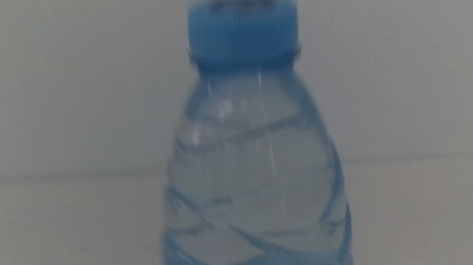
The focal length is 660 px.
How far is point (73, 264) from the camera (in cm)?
37.7
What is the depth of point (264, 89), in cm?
18.6
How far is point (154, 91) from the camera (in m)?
0.44
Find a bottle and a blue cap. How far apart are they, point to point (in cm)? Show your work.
Bottle: at (256, 207), depth ≈ 19.3 cm
Blue cap: at (239, 21), depth ≈ 17.4 cm
Difference in the image plane ≈ 5.0 cm
Depth difference = 19.3 - 17.4 = 1.9 cm
Distance = √(difference in the image plane² + depth difference²) = √(5.0² + 1.9²) = 5.3 cm
